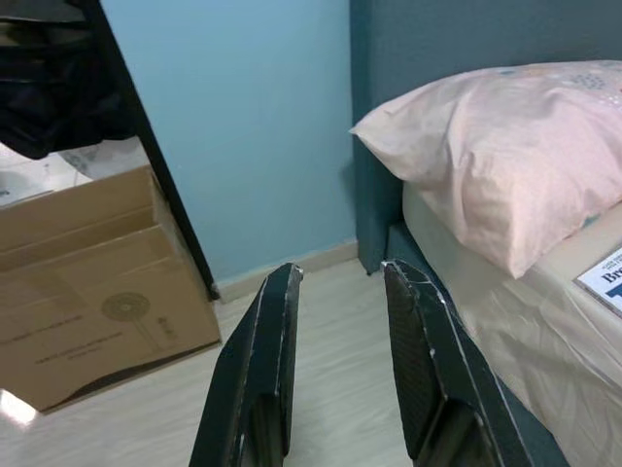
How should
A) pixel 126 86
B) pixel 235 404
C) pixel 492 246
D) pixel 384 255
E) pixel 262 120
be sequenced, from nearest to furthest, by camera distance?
1. pixel 235 404
2. pixel 492 246
3. pixel 126 86
4. pixel 262 120
5. pixel 384 255

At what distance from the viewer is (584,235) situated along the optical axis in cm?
54.1

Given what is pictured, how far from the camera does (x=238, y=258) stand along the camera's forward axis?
97.6 cm

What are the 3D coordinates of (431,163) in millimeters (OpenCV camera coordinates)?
(183, -107, 629)

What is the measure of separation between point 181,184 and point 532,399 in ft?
2.353

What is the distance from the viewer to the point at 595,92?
1.999 feet

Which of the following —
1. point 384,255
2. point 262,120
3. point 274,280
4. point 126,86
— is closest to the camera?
point 274,280

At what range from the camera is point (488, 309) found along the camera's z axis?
618 mm

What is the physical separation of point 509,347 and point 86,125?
964mm

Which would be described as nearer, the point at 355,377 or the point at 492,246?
the point at 492,246

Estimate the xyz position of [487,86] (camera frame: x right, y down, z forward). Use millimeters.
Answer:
(290, -245, 668)

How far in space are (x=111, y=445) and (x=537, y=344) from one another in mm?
821

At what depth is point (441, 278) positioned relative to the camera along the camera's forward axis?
29.70 inches

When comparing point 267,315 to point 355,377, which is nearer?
point 267,315

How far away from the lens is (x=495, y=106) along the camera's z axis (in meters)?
0.606

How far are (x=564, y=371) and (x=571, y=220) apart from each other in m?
0.193

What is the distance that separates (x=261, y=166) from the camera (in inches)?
33.19

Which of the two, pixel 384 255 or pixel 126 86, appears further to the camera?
pixel 384 255

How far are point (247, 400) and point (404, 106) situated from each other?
0.710 metres

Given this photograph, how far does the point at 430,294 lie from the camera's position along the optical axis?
85 millimetres

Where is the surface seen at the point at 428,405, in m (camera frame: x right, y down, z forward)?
(0.020, 0.030, 0.070)

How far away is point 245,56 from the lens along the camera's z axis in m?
0.699

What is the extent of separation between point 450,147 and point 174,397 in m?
0.756
